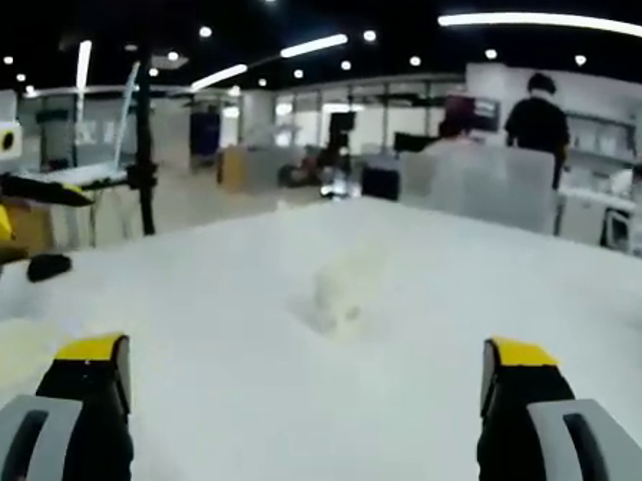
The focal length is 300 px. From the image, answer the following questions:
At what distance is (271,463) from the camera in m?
0.18

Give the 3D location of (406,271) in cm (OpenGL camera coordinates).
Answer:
(15.4, -5.8, -53.4)

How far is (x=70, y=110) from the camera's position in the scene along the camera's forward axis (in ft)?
14.03

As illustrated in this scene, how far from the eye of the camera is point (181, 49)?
410.9 cm

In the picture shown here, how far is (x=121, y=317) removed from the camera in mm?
327

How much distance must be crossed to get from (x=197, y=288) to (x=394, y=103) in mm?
5996

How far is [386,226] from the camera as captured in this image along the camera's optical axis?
0.81m

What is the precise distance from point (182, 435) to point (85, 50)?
582.7 cm

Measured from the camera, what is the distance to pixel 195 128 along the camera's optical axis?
5491 millimetres

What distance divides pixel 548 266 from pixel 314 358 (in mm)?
561

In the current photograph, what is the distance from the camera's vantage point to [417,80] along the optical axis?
523.8 centimetres

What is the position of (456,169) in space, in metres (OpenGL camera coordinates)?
(0.481, 0.238, -0.975)

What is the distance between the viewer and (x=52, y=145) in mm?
4259

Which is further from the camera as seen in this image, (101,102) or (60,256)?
(101,102)

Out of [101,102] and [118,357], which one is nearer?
[118,357]

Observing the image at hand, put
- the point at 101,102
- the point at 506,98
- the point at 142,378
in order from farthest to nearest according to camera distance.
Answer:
the point at 101,102, the point at 506,98, the point at 142,378

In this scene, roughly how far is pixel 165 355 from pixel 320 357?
0.17 m

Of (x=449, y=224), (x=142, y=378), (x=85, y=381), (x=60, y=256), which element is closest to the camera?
(x=85, y=381)

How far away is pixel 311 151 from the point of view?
5793 millimetres

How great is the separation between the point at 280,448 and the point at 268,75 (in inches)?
253.37

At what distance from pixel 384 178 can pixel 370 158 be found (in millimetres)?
891

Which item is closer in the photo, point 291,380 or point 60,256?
point 291,380

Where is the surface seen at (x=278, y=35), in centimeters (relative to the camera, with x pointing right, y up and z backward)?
(-63.4, 323.8, -396.5)
